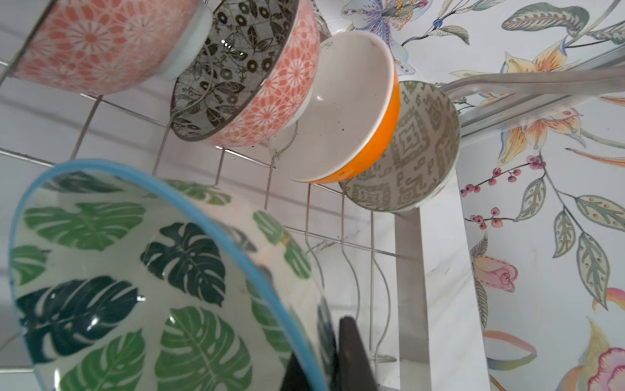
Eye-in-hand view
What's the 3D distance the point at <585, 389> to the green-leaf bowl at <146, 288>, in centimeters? 55 centimeters
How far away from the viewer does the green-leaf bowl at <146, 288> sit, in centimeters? 13 centimeters
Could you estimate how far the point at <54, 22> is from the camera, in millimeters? 110 millimeters
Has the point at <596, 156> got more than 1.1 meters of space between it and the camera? No
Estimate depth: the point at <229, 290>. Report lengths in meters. 0.13 meters
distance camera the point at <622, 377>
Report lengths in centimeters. 38 centimeters
